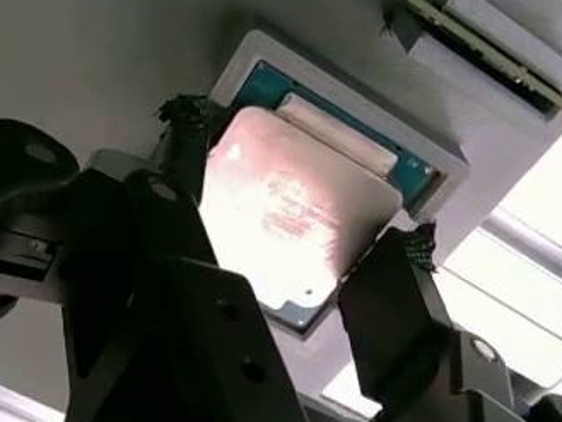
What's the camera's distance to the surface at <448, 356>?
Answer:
About 11 cm
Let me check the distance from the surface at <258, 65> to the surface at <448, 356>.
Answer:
About 7 cm
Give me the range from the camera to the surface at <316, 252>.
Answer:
About 15 cm
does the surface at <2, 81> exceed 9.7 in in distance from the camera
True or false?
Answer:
False
